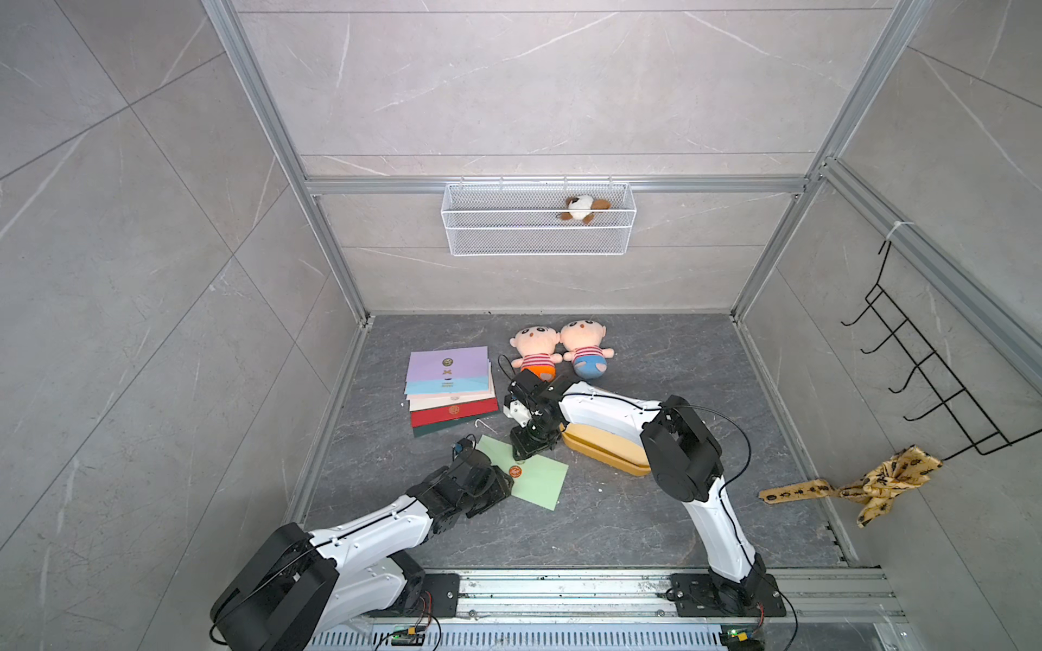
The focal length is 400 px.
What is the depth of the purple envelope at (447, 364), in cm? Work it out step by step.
Real size ≈ 22.3 cm
Edge pixels: (407, 366), (487, 361)
Size in the image = √((487 − 407)² + (366 − 361)²) = 80 px
Distance = focal length × real size / size in the image = 400 × 22.3 / 80 = 111.5 cm
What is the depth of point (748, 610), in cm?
68.4
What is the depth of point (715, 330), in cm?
119.1
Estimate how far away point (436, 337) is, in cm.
117.3
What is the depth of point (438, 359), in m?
1.117
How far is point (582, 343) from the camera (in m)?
1.064
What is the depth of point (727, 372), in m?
1.090
